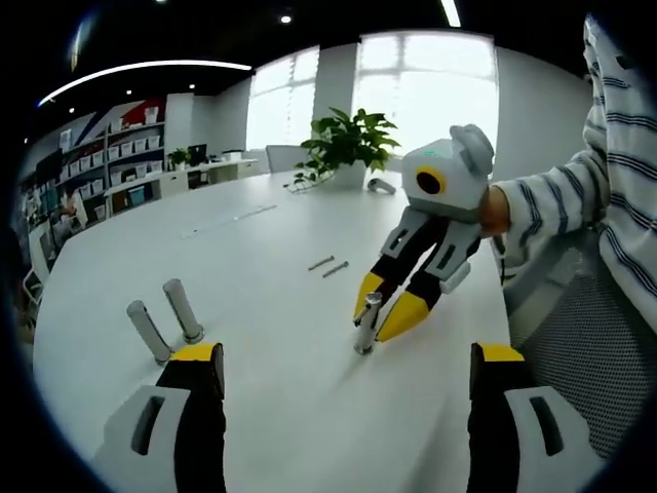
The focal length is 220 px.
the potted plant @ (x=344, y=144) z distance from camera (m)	0.8
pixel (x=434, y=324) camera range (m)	0.2
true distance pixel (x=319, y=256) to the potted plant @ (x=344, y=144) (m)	0.6
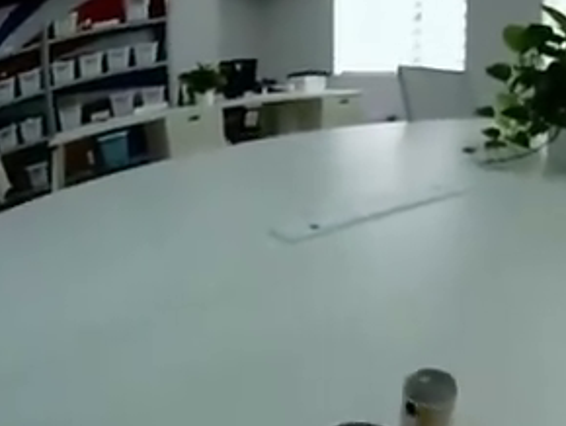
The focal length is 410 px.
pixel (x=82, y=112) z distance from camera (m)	4.4
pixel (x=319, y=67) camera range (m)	4.4
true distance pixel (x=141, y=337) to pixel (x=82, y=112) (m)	4.8
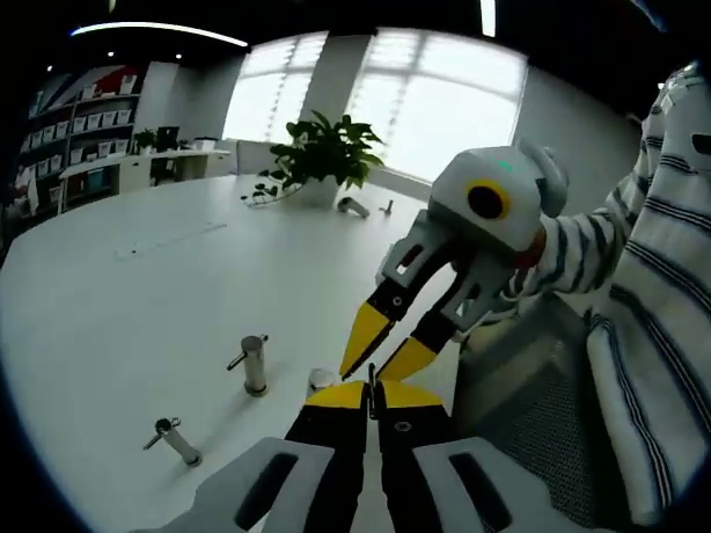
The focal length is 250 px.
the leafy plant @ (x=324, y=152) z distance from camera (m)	0.8
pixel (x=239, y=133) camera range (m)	3.1
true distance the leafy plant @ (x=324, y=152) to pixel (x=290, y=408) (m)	0.8
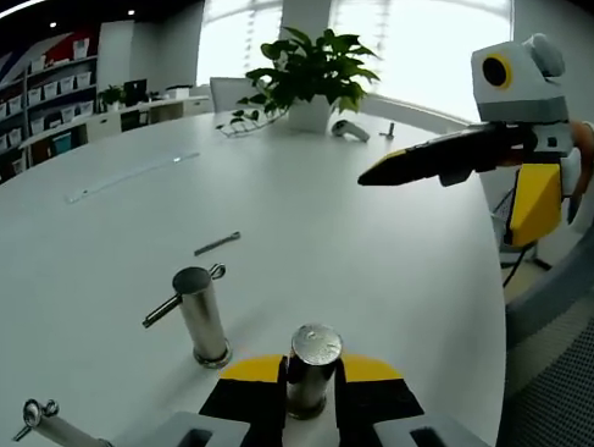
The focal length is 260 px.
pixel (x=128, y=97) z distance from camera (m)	2.5
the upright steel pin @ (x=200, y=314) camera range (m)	0.1
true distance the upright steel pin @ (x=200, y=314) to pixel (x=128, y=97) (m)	3.7
